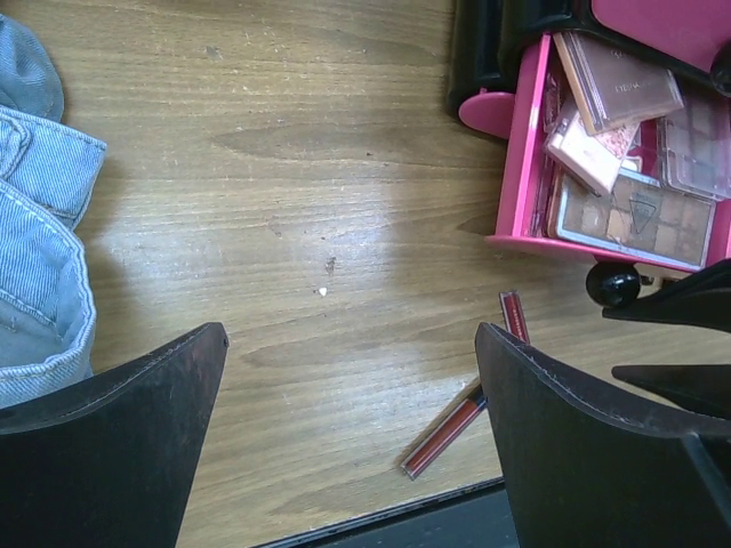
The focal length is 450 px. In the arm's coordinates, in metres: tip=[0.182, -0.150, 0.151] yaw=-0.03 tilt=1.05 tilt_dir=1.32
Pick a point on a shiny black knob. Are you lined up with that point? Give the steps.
Shiny black knob: at (612, 282)
Where the gripper would land if lowered straight down: (279, 337)
Error right in the image ≈ 0.184 m
Error up in the image ≈ 0.033 m
Image right, in the arm's axes = (cos(yaw), sin(yaw)) = (cos(-0.03), sin(-0.03)) = (1.000, -0.030)
Image up, in the arm's axes = (-sin(yaw), cos(yaw)) = (0.030, 1.000)
Move = error right × image right + error up × image up = 0.184 × (1.000, -0.030) + 0.033 × (0.030, 1.000) = (0.185, 0.027) m
Target = tip + move = (0.182, -0.150) + (0.185, 0.027) = (0.367, -0.123) m
Length of the move = √(0.185² + 0.027²) = 0.187 m
Lined up (within 0.02 m)? 0.187 ≥ 0.02, so no
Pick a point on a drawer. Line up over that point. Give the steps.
Drawer: at (527, 162)
Where the gripper would land if lowered straight down: (279, 337)
Error right in the image ≈ 0.113 m
Error up in the image ≈ 0.093 m
Image right, in the arm's axes = (cos(yaw), sin(yaw)) = (cos(-0.03), sin(-0.03)) = (1.000, -0.030)
Image up, in the arm's axes = (-sin(yaw), cos(yaw)) = (0.030, 1.000)
Move = error right × image right + error up × image up = 0.113 × (1.000, -0.030) + 0.093 × (0.030, 1.000) = (0.116, 0.090) m
Target = tip + move = (0.182, -0.150) + (0.116, 0.090) = (0.298, -0.060) m
Length of the move = √(0.116² + 0.090²) = 0.147 m
Lined up before moving (within 0.02 m)? 0.147 ≥ 0.02, so no
